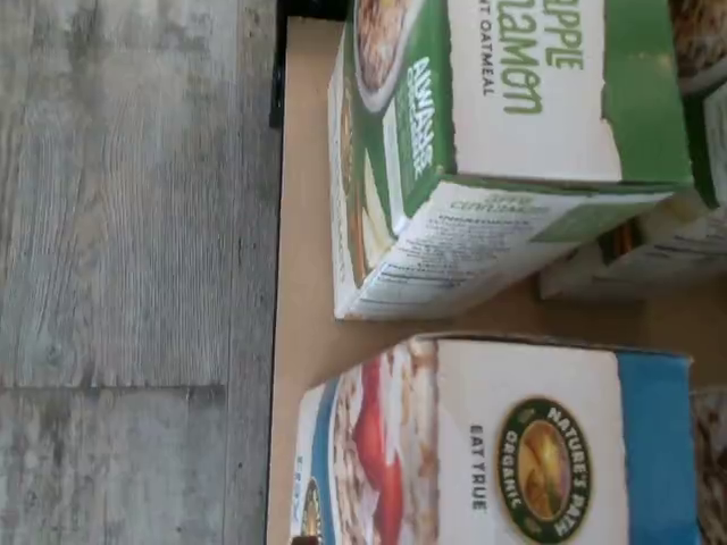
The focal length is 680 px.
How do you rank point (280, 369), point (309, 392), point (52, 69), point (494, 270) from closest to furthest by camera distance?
1. point (494, 270)
2. point (309, 392)
3. point (280, 369)
4. point (52, 69)

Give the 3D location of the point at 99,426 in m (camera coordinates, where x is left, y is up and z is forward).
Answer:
(0.158, -0.081, 0.397)

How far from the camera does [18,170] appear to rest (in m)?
0.426

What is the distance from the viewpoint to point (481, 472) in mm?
139

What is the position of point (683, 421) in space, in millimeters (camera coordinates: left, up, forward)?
(-69, -31, 154)

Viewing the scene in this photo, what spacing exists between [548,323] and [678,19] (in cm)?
16.6

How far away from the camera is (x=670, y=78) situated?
0.174 meters

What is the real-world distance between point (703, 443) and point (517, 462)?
4.74 inches

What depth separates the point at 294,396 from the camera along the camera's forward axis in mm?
340

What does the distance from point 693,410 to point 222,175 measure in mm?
315

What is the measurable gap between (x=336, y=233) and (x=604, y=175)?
0.569 ft

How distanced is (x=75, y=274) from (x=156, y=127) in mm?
107

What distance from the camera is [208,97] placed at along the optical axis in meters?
0.455

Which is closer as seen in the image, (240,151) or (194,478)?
(194,478)

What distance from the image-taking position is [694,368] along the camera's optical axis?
371 millimetres

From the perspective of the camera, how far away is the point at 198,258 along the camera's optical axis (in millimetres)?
428

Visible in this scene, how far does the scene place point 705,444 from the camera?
0.750 feet

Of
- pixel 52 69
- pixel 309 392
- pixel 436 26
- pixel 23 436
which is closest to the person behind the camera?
pixel 436 26

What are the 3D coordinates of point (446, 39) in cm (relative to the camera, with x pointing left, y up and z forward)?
(-1.8, 5.9, 16.4)

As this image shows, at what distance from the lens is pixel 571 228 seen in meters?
0.195

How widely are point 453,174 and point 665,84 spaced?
62 millimetres

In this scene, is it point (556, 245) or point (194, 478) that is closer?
point (556, 245)

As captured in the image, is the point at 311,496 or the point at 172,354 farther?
the point at 172,354
